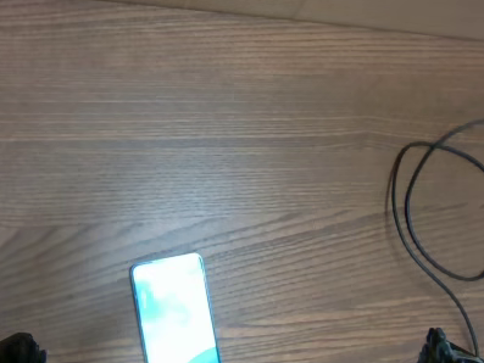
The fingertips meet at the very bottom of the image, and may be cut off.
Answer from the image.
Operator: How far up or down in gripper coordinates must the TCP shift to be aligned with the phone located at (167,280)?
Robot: 17.1 cm down
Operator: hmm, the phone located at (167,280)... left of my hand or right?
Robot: left
